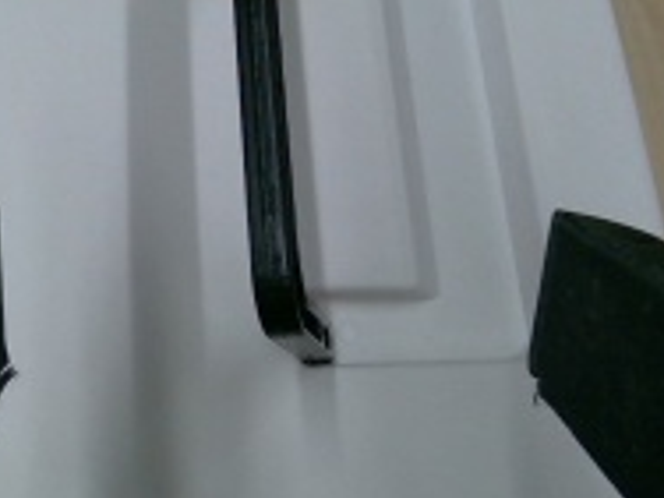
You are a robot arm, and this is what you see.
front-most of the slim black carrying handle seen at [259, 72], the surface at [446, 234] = the slim black carrying handle seen at [259, 72]
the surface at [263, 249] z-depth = 12 centimetres
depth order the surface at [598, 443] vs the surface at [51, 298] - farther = the surface at [51, 298]
